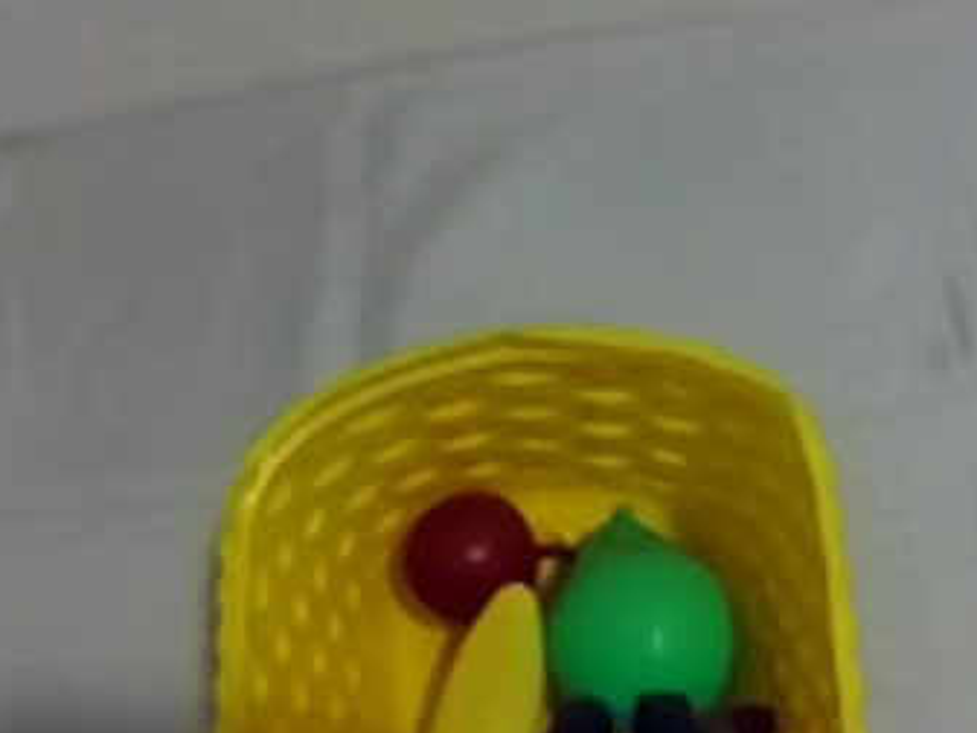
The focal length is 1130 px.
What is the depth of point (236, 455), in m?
0.476
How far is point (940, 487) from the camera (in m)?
0.436
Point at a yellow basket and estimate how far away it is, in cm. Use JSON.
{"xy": [588, 420], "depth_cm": 40.0}
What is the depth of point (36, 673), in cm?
44.5
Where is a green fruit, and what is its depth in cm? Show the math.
Position in the image: (638, 632)
Opposite edges: (569, 587), (729, 676)
Size in pixels = √((729 - 569)² + (676 - 587)²) = 183 px
Actual size ≈ 6.2 cm
Depth = focal length · actual size / size in pixels = 1130 · 6.2 / 183 = 38.3 cm
